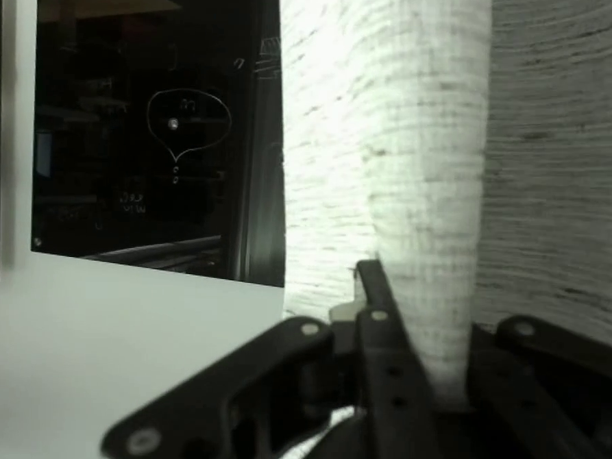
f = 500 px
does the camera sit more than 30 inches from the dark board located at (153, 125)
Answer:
Yes
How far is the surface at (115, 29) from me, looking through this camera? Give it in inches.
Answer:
64.1 inches
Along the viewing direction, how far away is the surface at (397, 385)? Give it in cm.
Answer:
9.4 centimeters
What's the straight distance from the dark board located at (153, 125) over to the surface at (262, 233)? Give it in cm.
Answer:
50.3 centimeters
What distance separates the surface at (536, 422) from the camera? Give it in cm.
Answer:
8.4 centimeters
